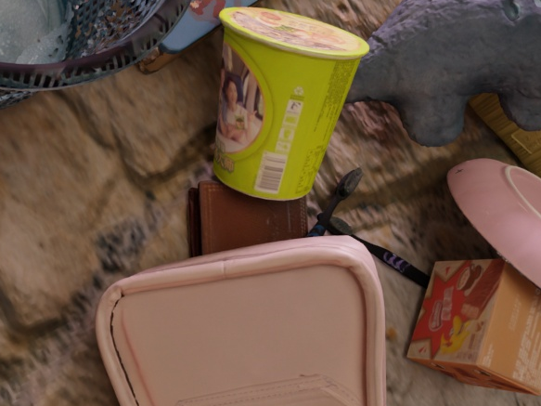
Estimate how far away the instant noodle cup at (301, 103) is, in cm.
64.6
